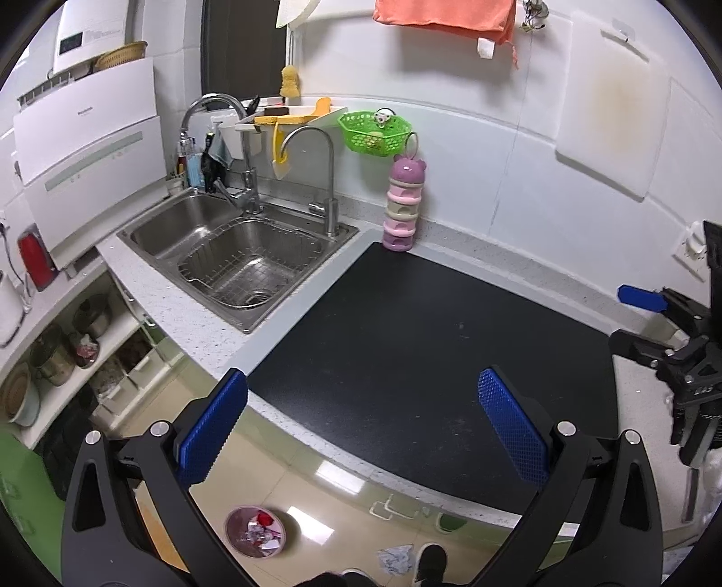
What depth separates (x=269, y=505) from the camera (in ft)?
2.68

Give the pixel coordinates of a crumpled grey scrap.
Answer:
[395, 558]

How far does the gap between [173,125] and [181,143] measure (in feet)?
1.85

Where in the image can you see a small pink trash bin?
[255,533]

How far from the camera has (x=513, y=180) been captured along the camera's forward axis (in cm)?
49.3

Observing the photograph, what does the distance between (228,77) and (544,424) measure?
115.4cm

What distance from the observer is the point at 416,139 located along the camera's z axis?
1.796ft

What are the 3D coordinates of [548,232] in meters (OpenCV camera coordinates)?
(0.424, -0.136, 0.512)

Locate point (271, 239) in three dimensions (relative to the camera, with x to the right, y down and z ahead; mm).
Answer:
(-248, -150, 742)

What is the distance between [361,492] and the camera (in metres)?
0.90

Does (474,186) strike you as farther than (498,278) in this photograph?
No

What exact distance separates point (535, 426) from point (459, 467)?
30.6cm

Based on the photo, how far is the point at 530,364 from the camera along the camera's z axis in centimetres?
42.0

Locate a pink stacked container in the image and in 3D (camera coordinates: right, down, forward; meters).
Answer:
[404,203], at (0.094, -0.186, 0.559)

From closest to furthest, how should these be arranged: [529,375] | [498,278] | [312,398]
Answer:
[312,398] < [529,375] < [498,278]

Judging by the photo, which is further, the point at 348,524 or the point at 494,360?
the point at 348,524

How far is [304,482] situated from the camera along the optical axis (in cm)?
90.9

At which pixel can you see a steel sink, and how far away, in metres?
(235,258), 0.763 metres

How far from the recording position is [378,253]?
0.63 meters

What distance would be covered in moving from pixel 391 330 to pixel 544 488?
0.43m

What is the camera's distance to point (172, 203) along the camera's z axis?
84.1 centimetres
